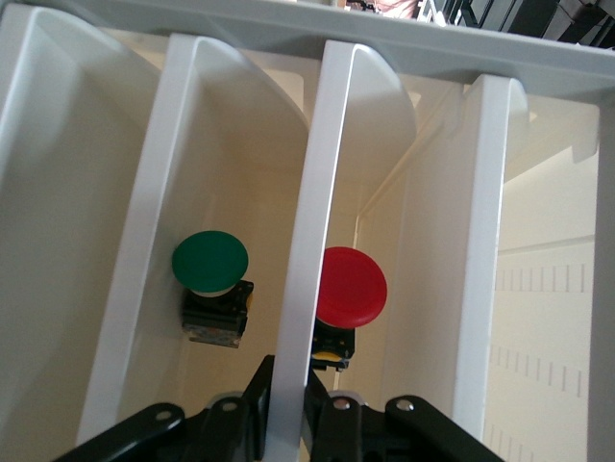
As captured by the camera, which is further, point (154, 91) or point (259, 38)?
point (154, 91)

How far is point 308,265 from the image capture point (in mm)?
136

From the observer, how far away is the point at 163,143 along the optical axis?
5.85 inches

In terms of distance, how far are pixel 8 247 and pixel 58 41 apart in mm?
92

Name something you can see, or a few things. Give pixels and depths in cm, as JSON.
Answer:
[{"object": "drawer", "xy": [305, 242], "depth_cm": 13.7}, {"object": "button", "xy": [352, 286], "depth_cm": 17.5}]

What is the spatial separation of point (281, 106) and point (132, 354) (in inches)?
5.40

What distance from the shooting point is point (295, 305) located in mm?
134

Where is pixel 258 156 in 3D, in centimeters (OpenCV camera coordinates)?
(-3.6, -5.5, 26.3)

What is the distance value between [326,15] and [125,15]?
8.4cm

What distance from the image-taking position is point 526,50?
14.7cm

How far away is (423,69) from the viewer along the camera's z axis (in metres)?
0.160

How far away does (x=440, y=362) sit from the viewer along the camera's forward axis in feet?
0.483

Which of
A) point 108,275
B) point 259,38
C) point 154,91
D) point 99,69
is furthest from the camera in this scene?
point 108,275

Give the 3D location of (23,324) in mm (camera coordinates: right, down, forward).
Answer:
(-134, 42, 172)

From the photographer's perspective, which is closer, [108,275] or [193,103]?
[193,103]

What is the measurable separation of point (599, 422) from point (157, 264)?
0.624 ft

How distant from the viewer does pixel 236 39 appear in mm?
159

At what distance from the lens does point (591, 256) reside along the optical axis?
177mm
